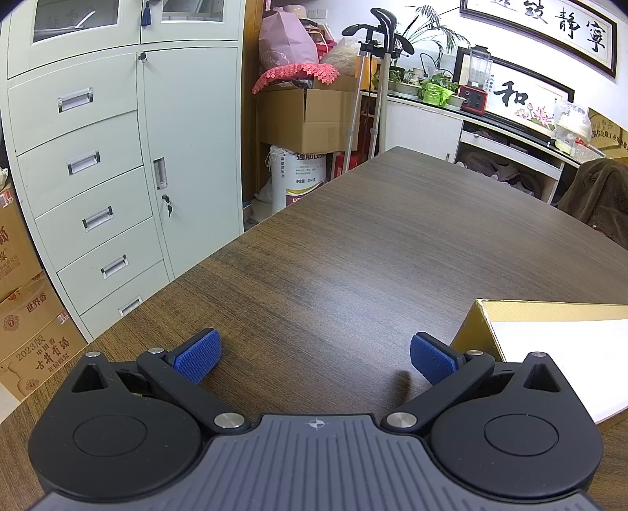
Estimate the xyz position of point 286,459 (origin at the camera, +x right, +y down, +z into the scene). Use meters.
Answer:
(-0.006, 0.040, 0.050)

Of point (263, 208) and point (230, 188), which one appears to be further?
point (263, 208)

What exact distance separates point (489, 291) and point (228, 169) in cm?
113.9

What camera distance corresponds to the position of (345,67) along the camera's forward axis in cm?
148.3

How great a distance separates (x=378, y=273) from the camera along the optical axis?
0.233m

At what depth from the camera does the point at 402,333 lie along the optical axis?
0.184m

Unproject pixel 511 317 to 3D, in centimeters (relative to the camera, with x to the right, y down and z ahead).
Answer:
(11.5, 3.1, 14.2)

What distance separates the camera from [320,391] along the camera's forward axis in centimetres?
14.7

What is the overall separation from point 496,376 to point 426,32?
2.140 metres

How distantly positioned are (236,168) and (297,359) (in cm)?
117.0

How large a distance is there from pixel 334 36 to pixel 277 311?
2455 mm

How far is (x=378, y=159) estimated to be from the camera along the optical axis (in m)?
0.497

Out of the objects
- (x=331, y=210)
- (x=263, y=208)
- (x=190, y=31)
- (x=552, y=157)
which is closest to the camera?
(x=331, y=210)

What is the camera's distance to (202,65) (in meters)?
0.799

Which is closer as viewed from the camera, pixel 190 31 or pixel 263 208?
pixel 190 31

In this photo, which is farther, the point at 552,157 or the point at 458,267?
the point at 552,157

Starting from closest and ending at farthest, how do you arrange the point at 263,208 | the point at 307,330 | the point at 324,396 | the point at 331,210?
1. the point at 324,396
2. the point at 307,330
3. the point at 331,210
4. the point at 263,208

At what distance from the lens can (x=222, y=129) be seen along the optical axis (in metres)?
1.027

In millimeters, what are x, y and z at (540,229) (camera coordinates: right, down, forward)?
(348, -55, 352)

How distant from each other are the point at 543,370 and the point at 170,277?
1213 mm

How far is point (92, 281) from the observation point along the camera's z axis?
0.772m

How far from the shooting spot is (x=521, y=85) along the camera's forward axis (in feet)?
4.446

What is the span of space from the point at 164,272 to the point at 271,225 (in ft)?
3.128
